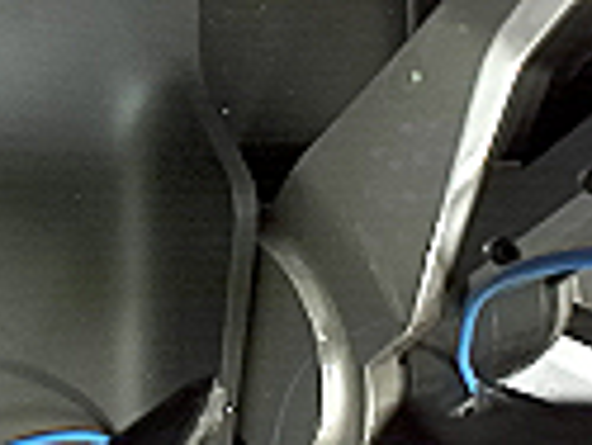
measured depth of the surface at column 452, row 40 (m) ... 0.132
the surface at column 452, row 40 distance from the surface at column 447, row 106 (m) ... 0.020
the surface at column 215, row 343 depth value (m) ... 0.174
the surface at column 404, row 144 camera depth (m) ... 0.137
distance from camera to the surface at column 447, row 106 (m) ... 0.131
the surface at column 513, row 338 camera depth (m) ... 0.207
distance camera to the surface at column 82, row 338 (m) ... 0.170
